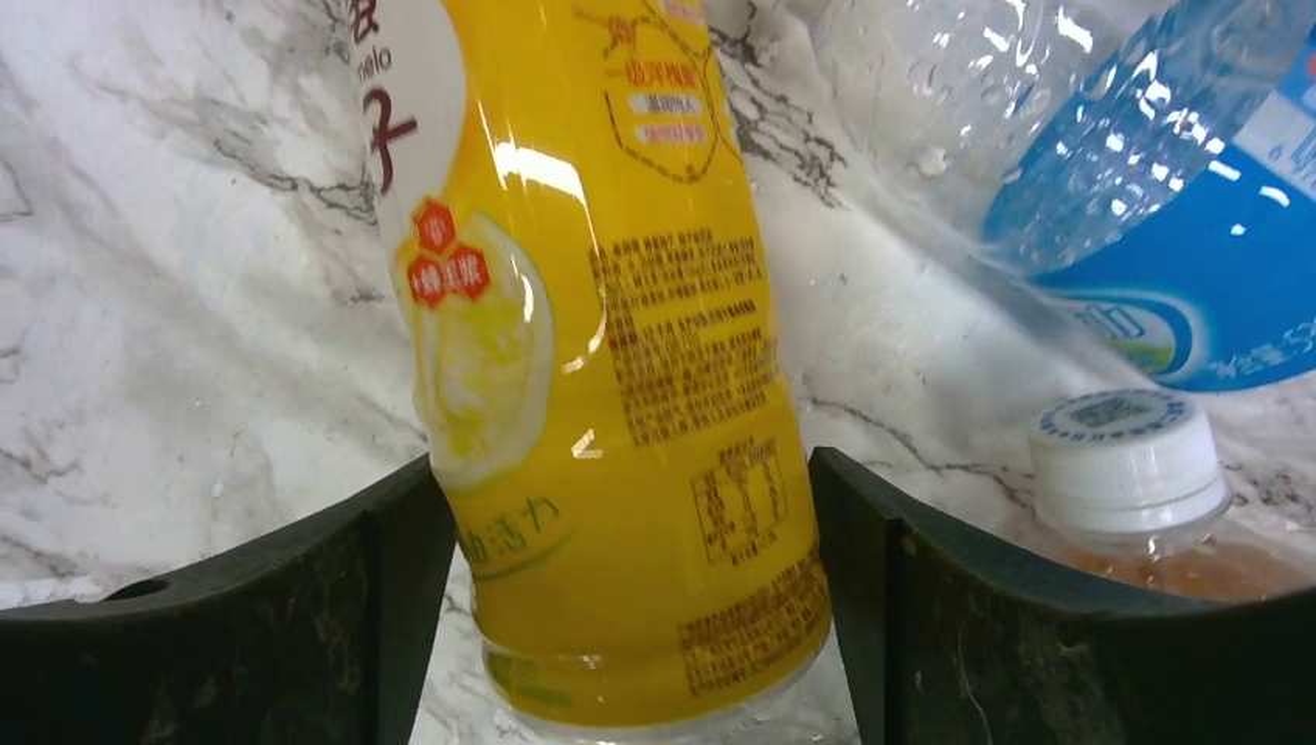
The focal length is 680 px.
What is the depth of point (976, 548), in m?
0.09
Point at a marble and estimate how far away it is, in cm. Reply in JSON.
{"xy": [207, 357], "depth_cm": 16.7}
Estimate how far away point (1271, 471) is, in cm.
16.3
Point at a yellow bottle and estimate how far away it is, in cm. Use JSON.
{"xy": [568, 225], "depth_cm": 9.3}
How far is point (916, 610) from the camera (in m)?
0.09
